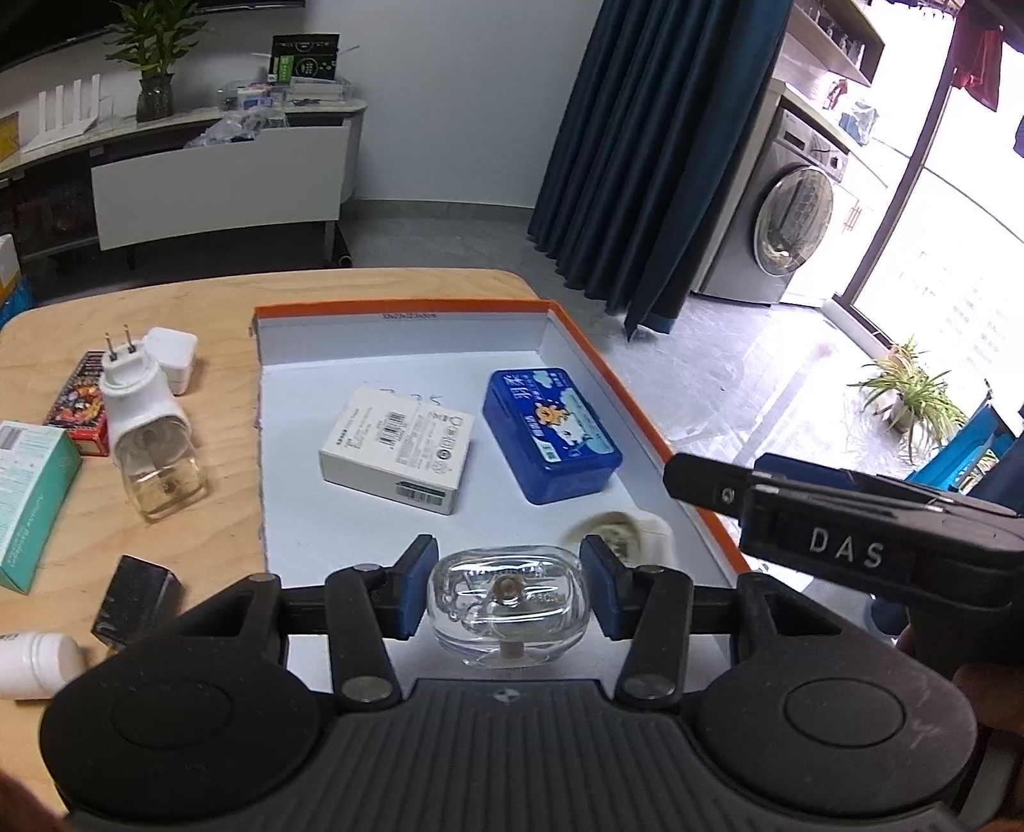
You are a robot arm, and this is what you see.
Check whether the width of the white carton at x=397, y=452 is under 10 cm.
Yes.
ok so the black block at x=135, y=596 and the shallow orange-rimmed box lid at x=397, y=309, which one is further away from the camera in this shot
That's the shallow orange-rimmed box lid.
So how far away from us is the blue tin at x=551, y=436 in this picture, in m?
About 0.281 m from the camera.
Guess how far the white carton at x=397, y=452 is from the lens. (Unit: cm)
I'd say 25.2 cm.
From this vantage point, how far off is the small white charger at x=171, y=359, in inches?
It's 10.2 in away.
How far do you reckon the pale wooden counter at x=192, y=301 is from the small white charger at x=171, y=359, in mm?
I'd say 132 mm.
